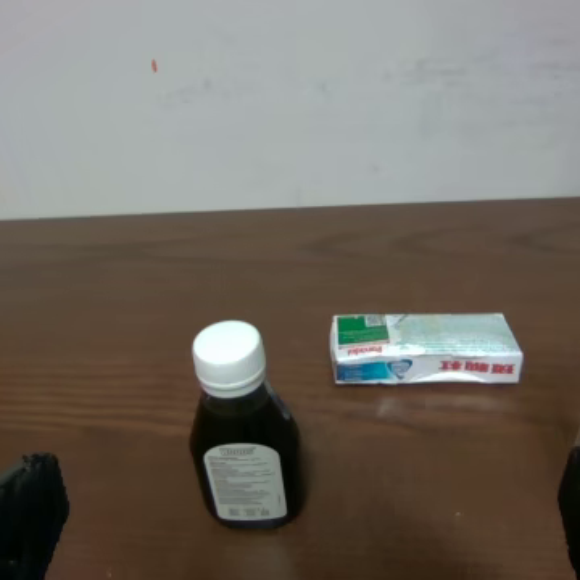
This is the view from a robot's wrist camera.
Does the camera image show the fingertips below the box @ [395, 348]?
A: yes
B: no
A: yes
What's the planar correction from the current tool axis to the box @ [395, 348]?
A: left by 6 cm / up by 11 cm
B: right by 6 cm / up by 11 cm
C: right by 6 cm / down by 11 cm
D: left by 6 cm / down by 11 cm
C: right by 6 cm / down by 11 cm
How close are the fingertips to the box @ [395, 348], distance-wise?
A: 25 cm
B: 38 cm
A: 25 cm
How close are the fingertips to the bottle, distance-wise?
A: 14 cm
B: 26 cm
A: 14 cm
